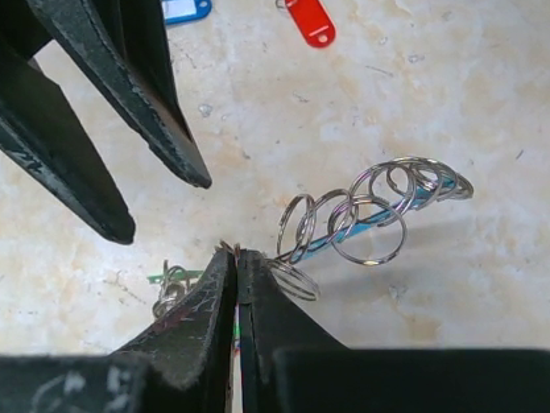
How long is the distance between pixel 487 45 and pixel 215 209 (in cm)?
21.1

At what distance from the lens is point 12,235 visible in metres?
0.34

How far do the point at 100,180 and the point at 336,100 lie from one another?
23.0cm

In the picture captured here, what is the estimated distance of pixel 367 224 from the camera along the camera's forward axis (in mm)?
330

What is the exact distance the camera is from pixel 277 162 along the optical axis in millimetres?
340

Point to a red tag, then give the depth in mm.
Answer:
(305, 8), 355 mm

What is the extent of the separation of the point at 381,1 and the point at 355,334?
224mm

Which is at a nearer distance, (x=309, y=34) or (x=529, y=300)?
(x=529, y=300)

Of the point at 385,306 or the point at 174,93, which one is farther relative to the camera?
the point at 385,306

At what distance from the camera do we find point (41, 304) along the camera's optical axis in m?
0.33

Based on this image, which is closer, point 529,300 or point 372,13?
point 529,300

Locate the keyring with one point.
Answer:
[360, 215]

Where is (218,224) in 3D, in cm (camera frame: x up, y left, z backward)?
(-1.2, 3.7, -33.6)

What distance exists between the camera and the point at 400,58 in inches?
13.68

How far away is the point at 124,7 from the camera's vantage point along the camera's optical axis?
0.15 metres

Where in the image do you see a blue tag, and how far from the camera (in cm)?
(182, 5), 35.9 cm

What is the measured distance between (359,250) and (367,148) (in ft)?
0.22

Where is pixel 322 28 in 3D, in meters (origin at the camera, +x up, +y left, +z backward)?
(0.122, -0.032, -0.352)

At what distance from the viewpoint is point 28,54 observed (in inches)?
6.38

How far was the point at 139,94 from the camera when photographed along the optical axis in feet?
0.39
